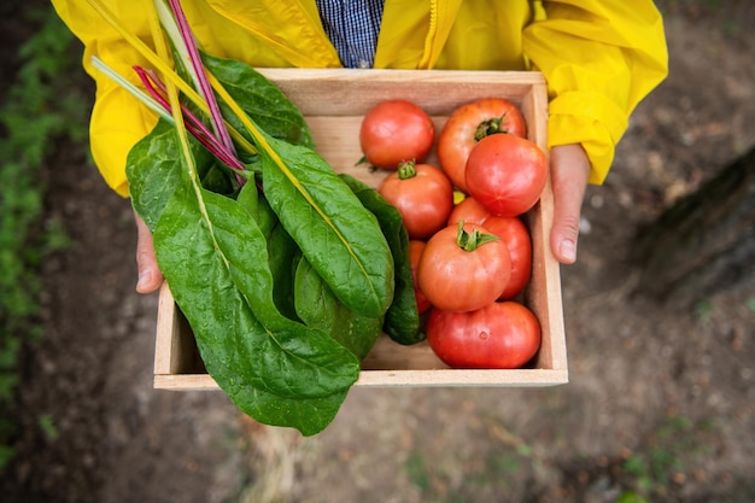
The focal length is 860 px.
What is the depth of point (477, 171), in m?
0.717
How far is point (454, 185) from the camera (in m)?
0.786
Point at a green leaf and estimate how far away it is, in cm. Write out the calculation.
Position in the image: (246, 311)
Opposite edges: (171, 198), (321, 427)
Span in pixels = √((321 - 171)² + (427 - 198)²) = 274 px
Actual span ≈ 20.7 cm
Depth = focal length × actual span / span in pixels = 860 × 20.7 / 274 = 65.0 cm
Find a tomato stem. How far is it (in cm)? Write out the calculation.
Position in the image: (472, 238)
Opposite edges: (456, 235), (497, 240)
Span in pixels = √((497 - 456)² + (240 - 235)²) = 41 px
Actual span ≈ 3.3 cm
Depth = focal length × actual span / span in pixels = 860 × 3.3 / 41 = 69.2 cm
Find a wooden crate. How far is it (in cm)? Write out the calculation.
Position in the image: (343, 152)
Opposite edges: (216, 387), (513, 72)
Span in pixels = √((513 - 216)² + (387 - 72)²) = 433 px
Actual span ≈ 38.7 cm
Depth = focal length × actual span / span in pixels = 860 × 38.7 / 433 = 76.9 cm
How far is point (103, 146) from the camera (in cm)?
75.5
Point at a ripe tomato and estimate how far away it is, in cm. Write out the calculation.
Position in the image: (485, 337)
Opposite edges: (427, 337), (542, 335)
Span in pixels = √((542 - 427)² + (337 - 335)²) = 115 px
Actual span ≈ 9.5 cm
Depth = focal length × actual span / span in pixels = 860 × 9.5 / 115 = 71.0 cm
